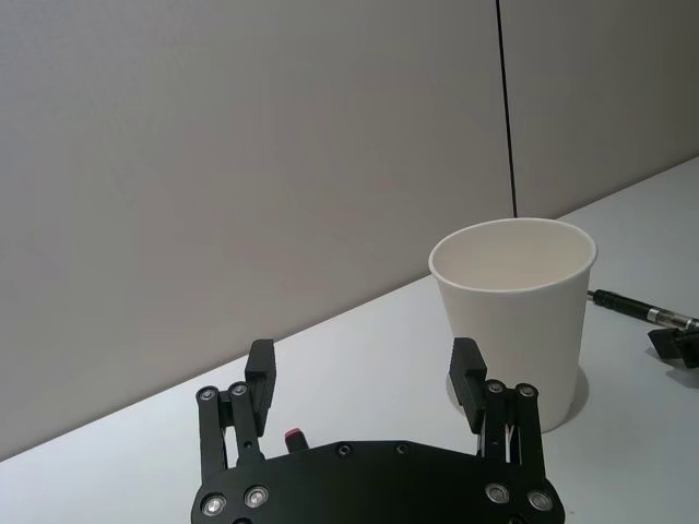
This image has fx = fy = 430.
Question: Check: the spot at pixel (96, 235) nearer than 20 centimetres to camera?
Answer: no

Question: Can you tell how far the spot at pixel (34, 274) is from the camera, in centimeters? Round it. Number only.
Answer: 33

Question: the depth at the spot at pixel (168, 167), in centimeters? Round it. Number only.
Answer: 34

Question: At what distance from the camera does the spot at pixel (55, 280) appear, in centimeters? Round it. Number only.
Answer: 33

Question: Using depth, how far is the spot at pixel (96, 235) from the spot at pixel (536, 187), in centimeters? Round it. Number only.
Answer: 45

